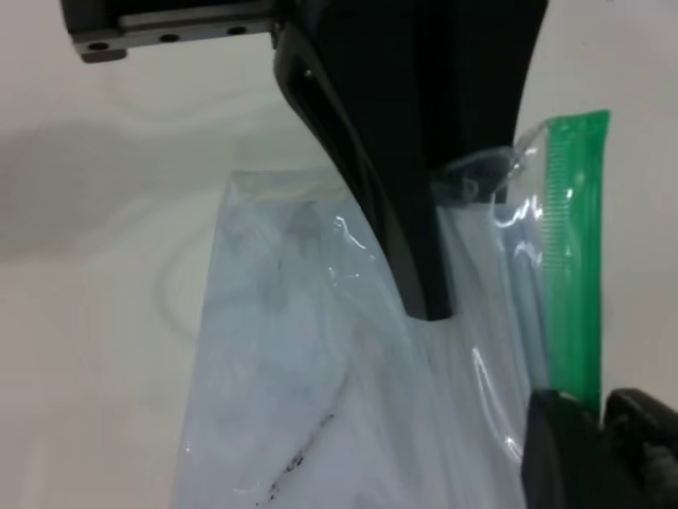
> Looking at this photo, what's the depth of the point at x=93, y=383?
0.353 m
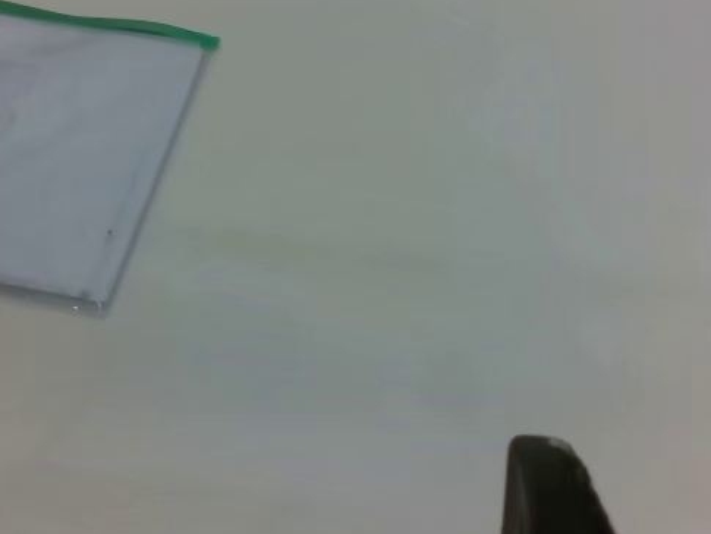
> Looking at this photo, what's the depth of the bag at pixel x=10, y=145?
0.568 m
